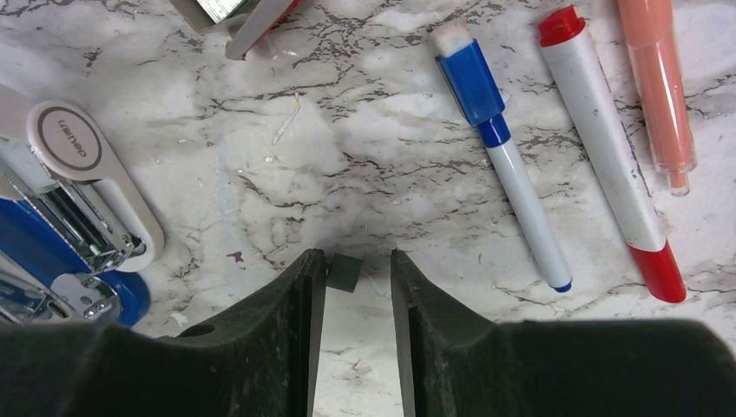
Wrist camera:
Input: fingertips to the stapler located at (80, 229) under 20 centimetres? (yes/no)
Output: yes
